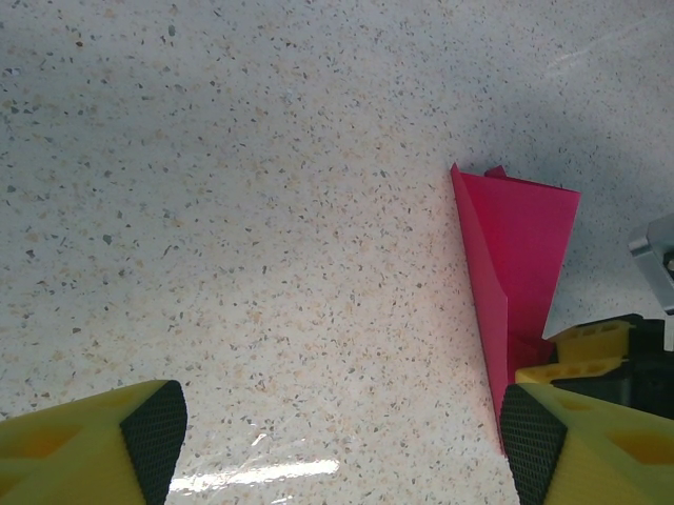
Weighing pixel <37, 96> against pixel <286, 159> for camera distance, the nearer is pixel <37, 96>.
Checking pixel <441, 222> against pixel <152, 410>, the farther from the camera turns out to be pixel <441, 222>.
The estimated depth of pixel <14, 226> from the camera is 162 mm.
